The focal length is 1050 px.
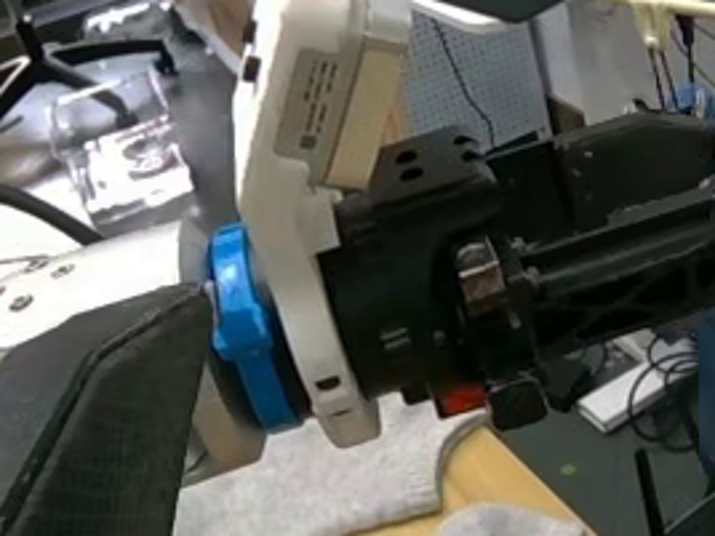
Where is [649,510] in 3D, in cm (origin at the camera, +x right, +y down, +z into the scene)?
(33.0, 27.3, 116.1)

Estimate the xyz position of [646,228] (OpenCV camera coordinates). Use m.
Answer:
(0.063, -0.009, 0.219)

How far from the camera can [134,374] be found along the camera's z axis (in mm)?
90

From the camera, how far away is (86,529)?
0.259ft

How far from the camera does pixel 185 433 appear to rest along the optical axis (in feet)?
0.34

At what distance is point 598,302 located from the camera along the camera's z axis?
0.723 ft

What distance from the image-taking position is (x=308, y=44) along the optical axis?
0.605ft

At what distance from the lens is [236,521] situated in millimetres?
495

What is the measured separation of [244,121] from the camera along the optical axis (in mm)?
209

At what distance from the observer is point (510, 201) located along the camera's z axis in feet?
0.80

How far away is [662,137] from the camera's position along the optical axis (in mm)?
238

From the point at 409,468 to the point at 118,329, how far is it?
1.344ft

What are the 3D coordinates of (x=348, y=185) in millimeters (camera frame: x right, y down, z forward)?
(-1, -17, 211)

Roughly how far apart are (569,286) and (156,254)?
92 mm

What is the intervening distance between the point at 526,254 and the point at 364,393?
4.7 centimetres

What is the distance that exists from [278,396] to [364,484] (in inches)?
10.66
